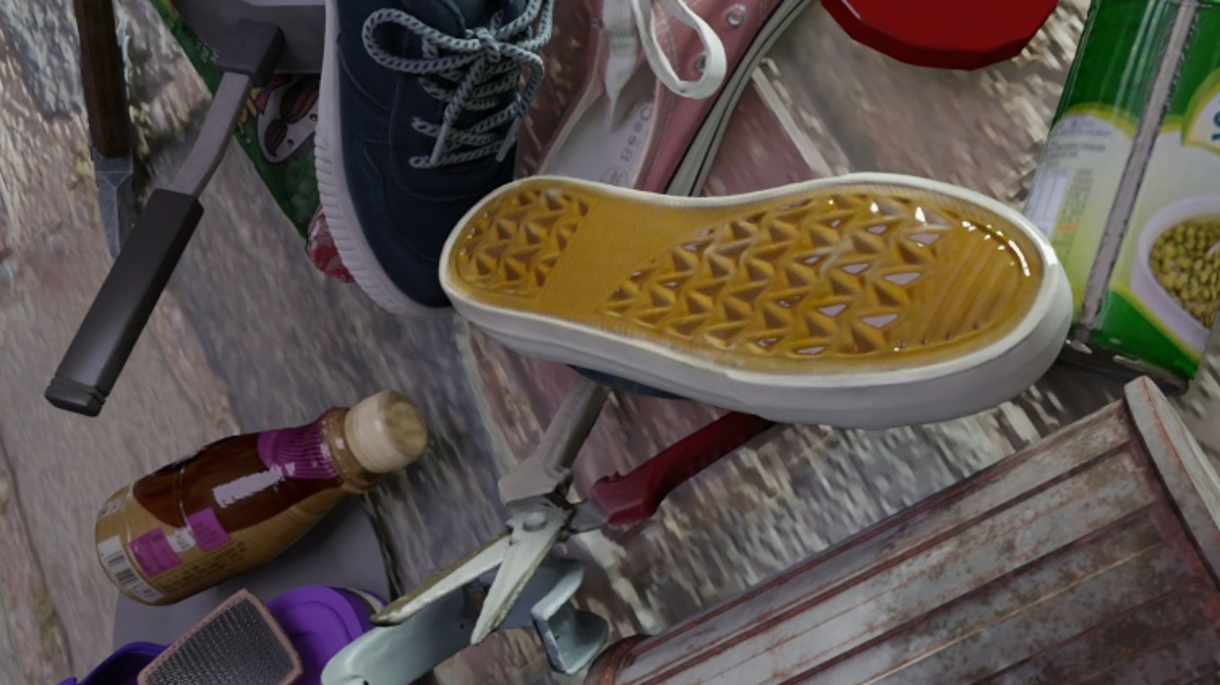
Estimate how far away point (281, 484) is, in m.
0.627
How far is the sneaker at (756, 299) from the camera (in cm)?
51.2
